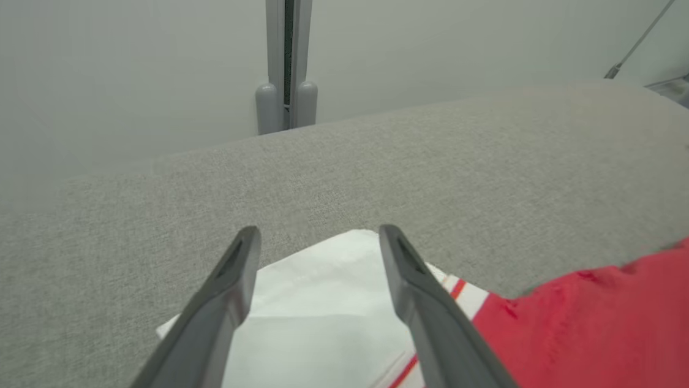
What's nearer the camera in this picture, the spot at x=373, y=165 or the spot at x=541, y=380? spot at x=541, y=380
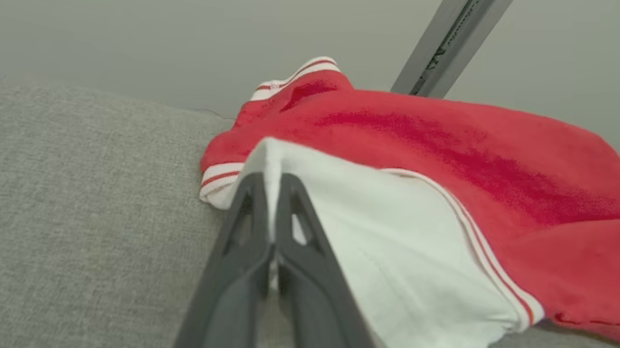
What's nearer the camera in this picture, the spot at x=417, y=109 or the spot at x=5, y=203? spot at x=5, y=203
